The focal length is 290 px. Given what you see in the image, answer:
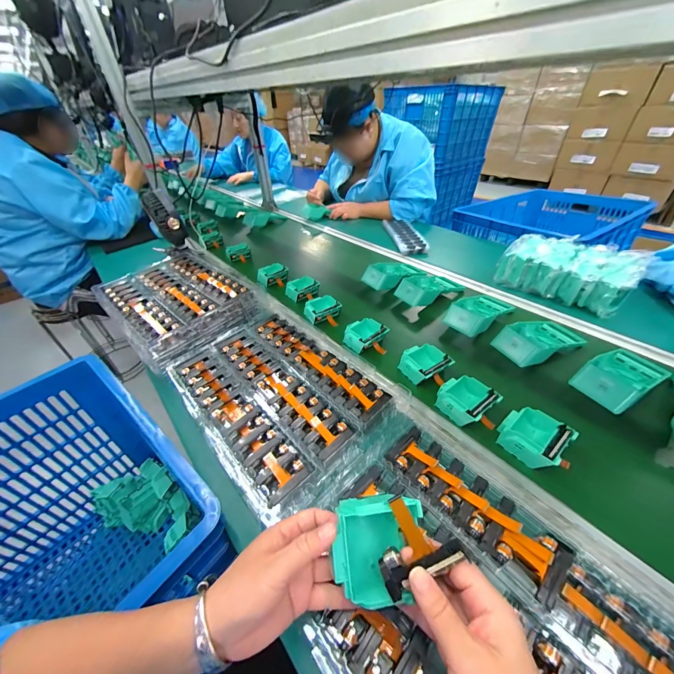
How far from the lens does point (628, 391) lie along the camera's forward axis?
0.455m

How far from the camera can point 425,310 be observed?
0.733m

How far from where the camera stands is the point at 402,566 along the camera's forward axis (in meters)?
0.230

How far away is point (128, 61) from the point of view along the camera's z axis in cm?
105.5

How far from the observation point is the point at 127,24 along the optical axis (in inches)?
38.37

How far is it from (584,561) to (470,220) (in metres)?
1.136

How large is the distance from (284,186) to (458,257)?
3.922 ft

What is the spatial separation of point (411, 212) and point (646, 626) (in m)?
1.217

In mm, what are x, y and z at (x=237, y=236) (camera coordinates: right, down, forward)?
(-453, -458, 1324)

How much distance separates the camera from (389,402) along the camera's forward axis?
45.6cm

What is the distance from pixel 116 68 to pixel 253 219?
58.6 centimetres

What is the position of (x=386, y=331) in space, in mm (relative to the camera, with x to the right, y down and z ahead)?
(104, -12, 616)

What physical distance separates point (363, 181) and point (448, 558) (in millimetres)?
1329

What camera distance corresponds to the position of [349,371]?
51.5 cm

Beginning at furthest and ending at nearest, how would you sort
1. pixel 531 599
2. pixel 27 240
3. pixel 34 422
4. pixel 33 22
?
pixel 33 22
pixel 27 240
pixel 34 422
pixel 531 599

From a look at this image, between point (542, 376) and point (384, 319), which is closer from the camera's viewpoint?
point (542, 376)

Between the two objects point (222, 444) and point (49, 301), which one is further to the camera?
point (49, 301)

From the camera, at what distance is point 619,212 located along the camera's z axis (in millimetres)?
1311

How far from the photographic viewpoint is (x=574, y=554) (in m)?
0.304

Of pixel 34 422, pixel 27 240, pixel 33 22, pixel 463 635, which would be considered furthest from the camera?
pixel 33 22

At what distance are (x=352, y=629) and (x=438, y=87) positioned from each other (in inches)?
92.45

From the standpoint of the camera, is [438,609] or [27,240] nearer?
[438,609]

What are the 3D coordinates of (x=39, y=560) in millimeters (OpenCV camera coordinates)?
(-656, 492, 638)
